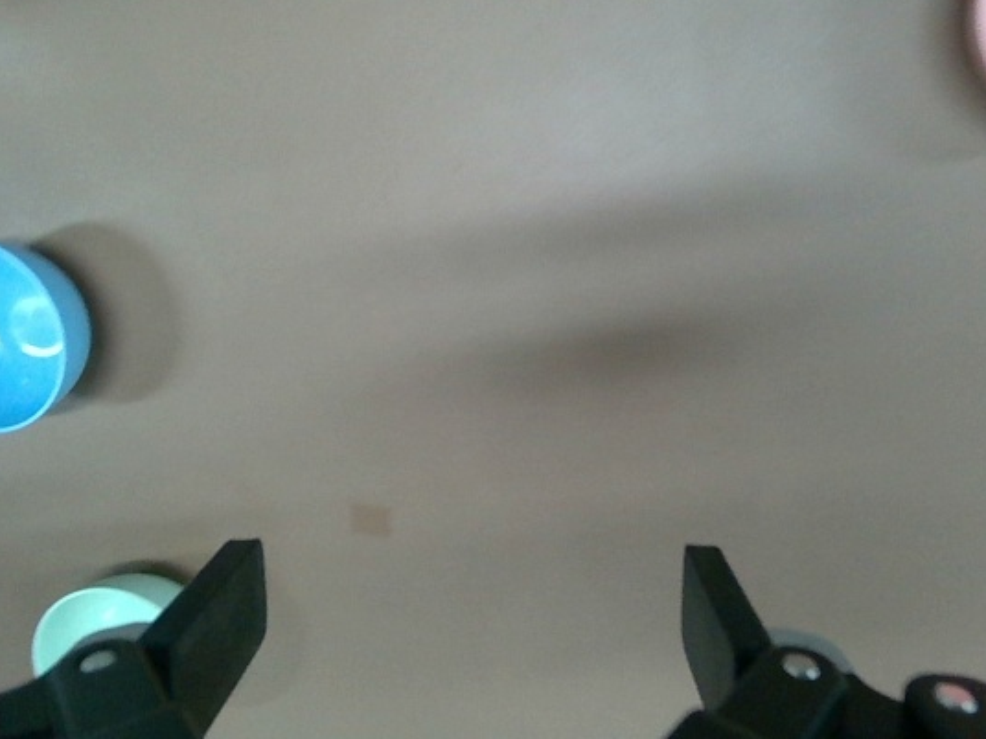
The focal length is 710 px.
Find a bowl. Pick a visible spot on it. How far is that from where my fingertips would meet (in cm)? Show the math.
Where the fingertips would meet: at (480, 559), depth ≈ 16.4 cm
Bowl: at (10, 315), depth ≈ 51.2 cm
Forward = object depth - fingertip depth = 51.2 - 16.4 = 34.8 cm
Right of the fingertips ≈ -36.4 cm
Down from the fingertips ≈ -4.9 cm
Straight-line distance = √(forward² + right² + down²) = √(34.8² + (-36.4)² + (-4.9)²) = 50.6 cm
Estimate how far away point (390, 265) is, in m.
0.479
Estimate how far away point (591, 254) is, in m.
0.458
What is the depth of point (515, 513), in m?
0.501
